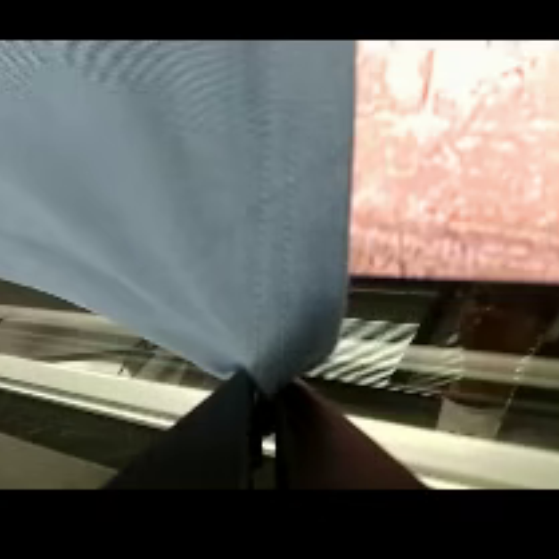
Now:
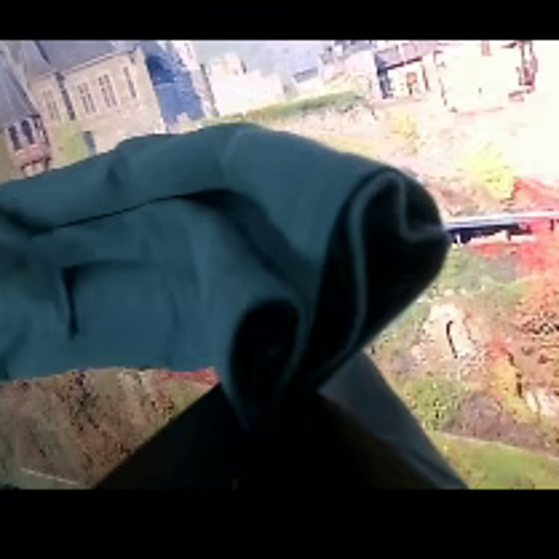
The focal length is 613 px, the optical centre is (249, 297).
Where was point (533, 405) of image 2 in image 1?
out of view
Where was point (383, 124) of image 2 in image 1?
out of view
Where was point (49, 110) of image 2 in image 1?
out of view
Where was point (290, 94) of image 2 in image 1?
out of view
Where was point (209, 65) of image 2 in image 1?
out of view
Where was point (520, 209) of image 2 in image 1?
out of view
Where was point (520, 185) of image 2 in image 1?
out of view
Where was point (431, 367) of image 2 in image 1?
out of view
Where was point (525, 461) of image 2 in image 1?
out of view
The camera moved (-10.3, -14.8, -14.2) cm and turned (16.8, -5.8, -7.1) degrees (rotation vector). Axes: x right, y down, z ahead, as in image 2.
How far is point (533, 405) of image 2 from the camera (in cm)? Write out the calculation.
Same point in image 1: out of view, so can't triangulate
Depth ~ 33.5 cm
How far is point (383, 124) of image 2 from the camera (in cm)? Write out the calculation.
Same point in image 1: out of view, so can't triangulate
Depth ~ 32.8 cm
